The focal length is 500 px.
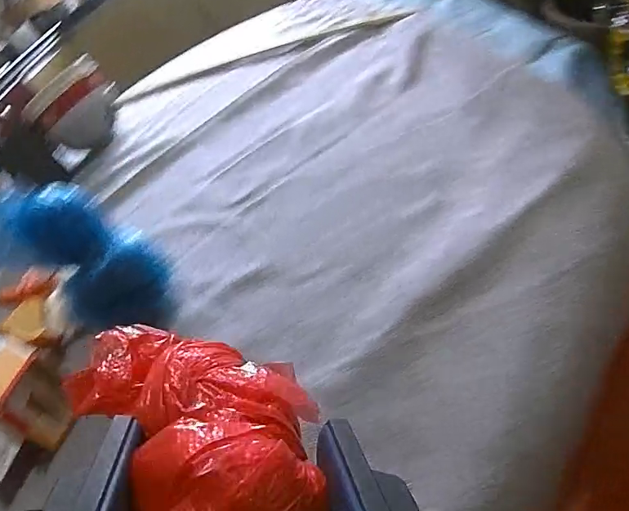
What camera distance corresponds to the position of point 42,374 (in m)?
0.258

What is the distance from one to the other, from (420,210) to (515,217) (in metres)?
0.057

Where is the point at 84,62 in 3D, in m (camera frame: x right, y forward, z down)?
(-0.294, 0.585, -0.265)

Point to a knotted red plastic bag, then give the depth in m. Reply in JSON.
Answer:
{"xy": [225, 456], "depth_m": 0.086}

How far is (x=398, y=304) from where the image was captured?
0.223 metres

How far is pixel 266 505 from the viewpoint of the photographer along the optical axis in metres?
0.083

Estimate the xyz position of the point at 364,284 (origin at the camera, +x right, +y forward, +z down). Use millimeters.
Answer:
(25, 244, 14)

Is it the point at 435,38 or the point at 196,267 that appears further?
the point at 435,38

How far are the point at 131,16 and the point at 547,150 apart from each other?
5.188 ft

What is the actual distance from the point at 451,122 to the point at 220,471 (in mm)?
267

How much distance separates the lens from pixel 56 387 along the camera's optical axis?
0.267 m

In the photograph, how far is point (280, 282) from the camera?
0.901 feet

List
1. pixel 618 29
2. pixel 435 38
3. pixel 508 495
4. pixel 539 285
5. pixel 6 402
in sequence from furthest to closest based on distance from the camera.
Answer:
pixel 618 29
pixel 435 38
pixel 6 402
pixel 539 285
pixel 508 495

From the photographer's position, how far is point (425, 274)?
0.227 metres

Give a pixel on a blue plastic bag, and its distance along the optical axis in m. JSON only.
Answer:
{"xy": [86, 252], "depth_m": 0.276}

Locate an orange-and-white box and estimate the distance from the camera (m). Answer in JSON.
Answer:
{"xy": [21, 391], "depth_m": 0.247}

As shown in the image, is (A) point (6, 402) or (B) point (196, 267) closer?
(A) point (6, 402)

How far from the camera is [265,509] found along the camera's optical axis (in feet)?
0.273

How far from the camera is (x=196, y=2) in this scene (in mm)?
1435

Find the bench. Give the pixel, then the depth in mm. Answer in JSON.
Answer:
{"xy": [381, 227], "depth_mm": 268}

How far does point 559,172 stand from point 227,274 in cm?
19.7
